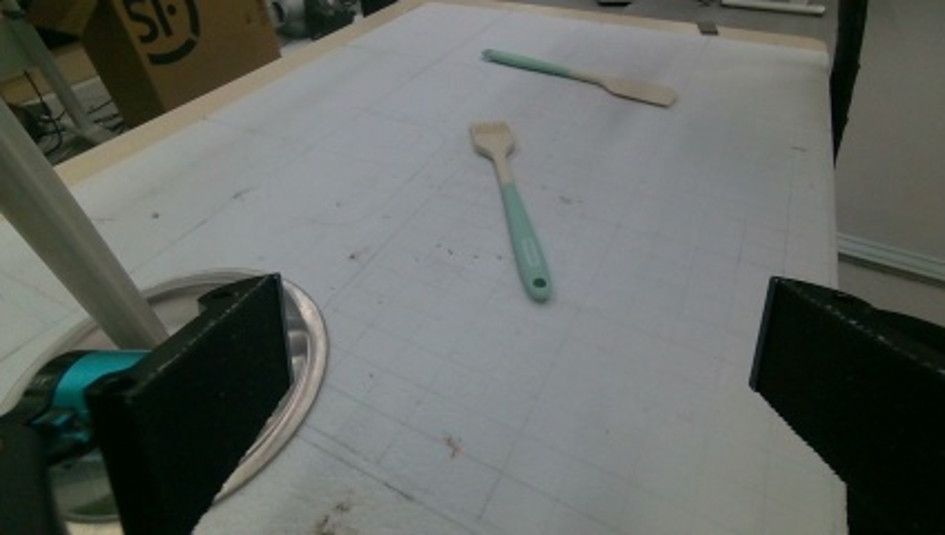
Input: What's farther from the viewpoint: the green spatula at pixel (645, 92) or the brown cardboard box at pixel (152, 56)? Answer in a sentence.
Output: Comparing the brown cardboard box at pixel (152, 56) and the green spatula at pixel (645, 92), the more distant object is the brown cardboard box.
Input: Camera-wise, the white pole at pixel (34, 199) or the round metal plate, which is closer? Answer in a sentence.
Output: Of the two, the white pole at pixel (34, 199) and the round metal plate, the one nearest the camera is the white pole.
